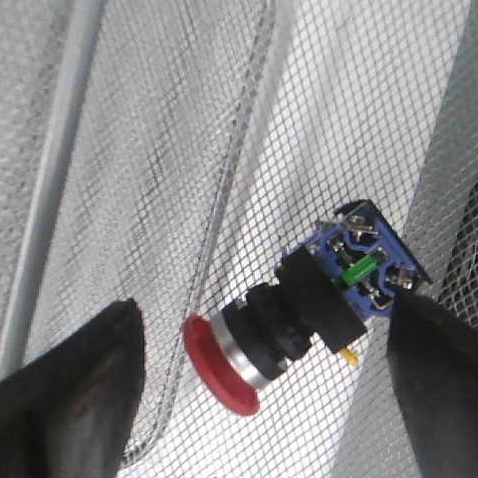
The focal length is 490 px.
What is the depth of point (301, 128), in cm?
26.6
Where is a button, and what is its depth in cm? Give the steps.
Position in the image: (306, 309)
Edge pixels: (210, 388), (403, 243)
Size in pixels = √((403 - 210)² + (388 - 243)²) = 241 px
Physical size ≈ 8.6 cm
Distance = focal length · physical size / size in pixels = 490 · 8.6 / 241 = 17.5 cm
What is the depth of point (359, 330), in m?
0.176
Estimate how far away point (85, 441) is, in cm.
7.9
